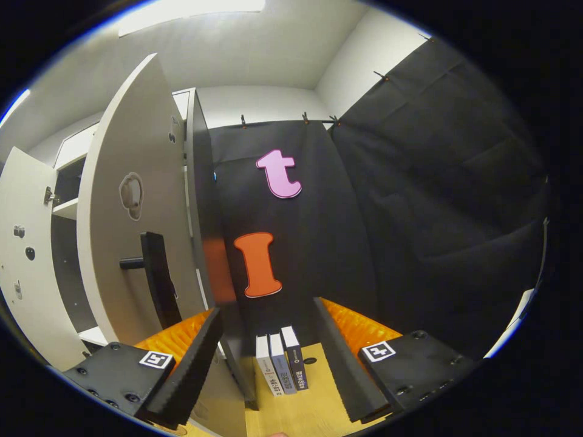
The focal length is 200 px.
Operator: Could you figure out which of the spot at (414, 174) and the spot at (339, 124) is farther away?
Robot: spot at (339, 124)
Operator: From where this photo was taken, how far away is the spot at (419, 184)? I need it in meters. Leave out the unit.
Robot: 0.726
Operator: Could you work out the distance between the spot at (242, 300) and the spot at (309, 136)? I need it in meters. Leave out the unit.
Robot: 1.071
